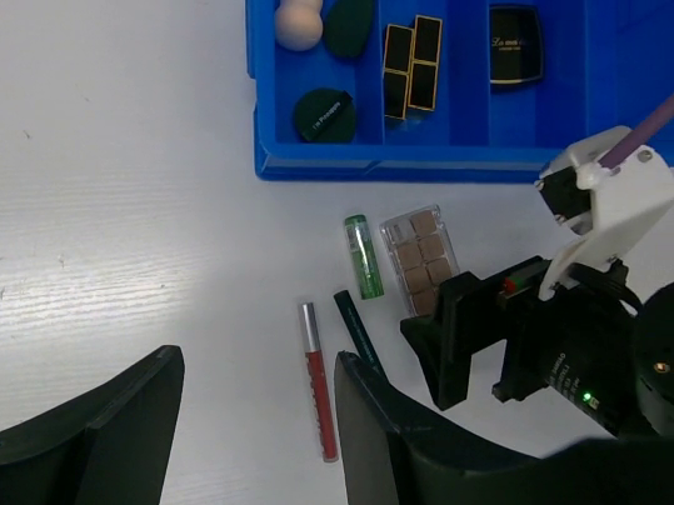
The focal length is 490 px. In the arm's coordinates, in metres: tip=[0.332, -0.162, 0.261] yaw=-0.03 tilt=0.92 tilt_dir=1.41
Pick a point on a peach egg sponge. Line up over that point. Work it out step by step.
Peach egg sponge: pixel (299, 21)
Going straight down, the gripper lands at: (215, 333)
Gap right in the picture ≈ 0.056 m
Gap up in the picture ≈ 0.230 m
Picture right, in the arm's axes = (cos(yaw), sin(yaw)) = (cos(-0.03), sin(-0.03)) = (1.000, -0.030)
Picture up, in the arm's axes = (-sin(yaw), cos(yaw)) = (0.030, 1.000)
Move = gap right * picture right + gap up * picture up = 0.056 * (1.000, -0.030) + 0.230 * (0.030, 1.000) = (0.063, 0.228) m
Goal = tip + move = (0.332, -0.162) + (0.063, 0.228) = (0.395, 0.066) m
Length of the move = sqrt(0.063^2 + 0.228^2) = 0.237 m
Lined up already (within 0.02 m)? 0.237 >= 0.02, so no
